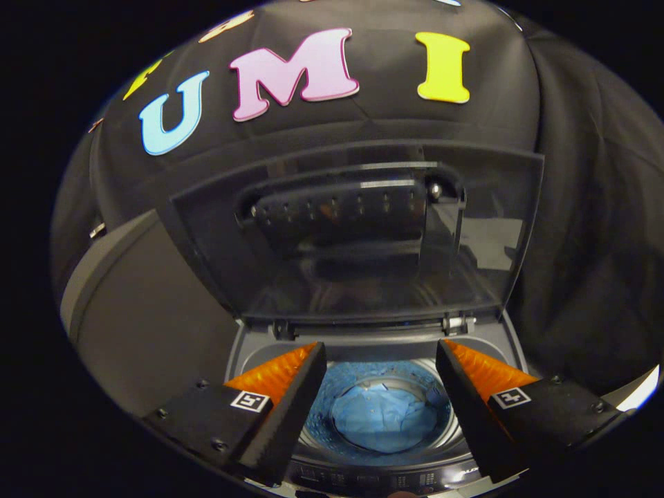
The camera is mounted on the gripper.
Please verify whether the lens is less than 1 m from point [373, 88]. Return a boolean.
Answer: true
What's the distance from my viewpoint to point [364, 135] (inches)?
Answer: 23.6 in from the camera.
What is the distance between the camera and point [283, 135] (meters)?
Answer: Its depth is about 0.616 m.
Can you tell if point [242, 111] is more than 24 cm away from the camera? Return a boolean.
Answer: true
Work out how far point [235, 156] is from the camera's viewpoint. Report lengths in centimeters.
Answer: Roughly 66.5 cm.
